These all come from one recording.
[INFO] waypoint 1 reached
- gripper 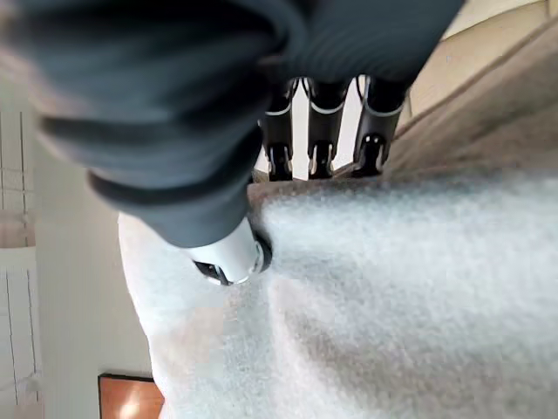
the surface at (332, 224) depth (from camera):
97 millimeters
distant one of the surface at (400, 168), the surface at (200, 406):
the surface at (200, 406)
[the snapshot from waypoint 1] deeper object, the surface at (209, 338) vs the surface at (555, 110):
the surface at (209, 338)
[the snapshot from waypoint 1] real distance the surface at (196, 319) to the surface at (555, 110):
148 millimeters
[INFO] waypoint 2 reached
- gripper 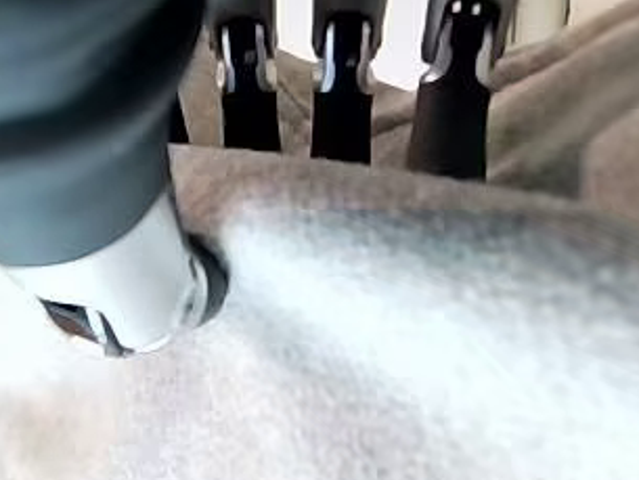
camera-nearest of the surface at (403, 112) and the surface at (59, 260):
the surface at (59, 260)
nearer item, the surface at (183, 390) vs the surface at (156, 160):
the surface at (156, 160)
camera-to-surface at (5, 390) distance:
139 millimeters
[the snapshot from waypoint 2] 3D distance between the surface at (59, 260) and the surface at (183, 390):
53 millimeters
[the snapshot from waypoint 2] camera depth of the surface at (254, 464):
115 millimeters
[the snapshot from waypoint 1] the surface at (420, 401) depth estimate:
89 millimeters
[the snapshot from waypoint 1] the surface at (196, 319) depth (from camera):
127 millimeters
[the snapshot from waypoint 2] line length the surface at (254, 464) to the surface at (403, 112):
82 millimeters
